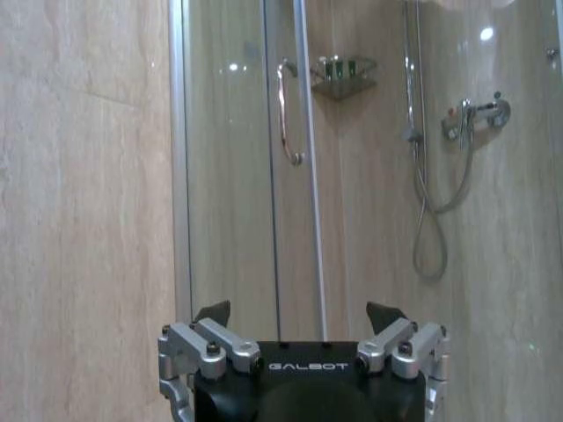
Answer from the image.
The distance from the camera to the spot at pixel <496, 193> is 1.006 metres.
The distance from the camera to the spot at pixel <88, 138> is 0.697 metres.
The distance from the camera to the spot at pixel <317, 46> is 1.417 metres.
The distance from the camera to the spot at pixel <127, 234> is 0.740 metres.
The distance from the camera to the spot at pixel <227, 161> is 0.703 metres.
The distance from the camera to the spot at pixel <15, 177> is 0.600 metres.
